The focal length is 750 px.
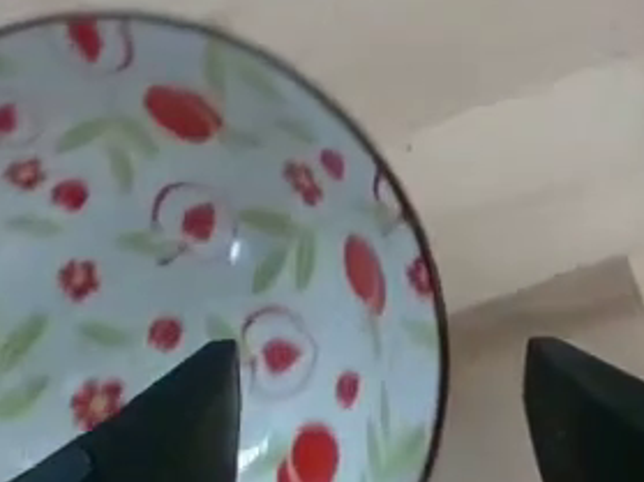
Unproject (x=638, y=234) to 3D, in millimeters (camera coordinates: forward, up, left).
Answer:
(173, 2, -73)

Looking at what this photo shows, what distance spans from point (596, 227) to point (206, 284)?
0.299 ft

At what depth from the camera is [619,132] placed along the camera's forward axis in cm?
17.4

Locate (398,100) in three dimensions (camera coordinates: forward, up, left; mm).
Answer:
(180, 33, -18)

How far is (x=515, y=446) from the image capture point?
0.574 feet

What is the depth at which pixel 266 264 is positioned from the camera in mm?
169

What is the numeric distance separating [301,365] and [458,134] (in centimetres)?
6.5

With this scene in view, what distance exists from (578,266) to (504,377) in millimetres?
31

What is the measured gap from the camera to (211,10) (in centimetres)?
18.5

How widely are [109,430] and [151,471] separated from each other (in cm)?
1.1

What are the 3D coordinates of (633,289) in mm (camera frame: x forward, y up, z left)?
(173, -11, -72)

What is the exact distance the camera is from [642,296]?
173 millimetres

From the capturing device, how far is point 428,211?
0.587 feet

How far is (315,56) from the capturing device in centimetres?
18.2

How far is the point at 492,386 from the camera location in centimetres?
17.6

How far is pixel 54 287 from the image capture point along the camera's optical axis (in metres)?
0.171
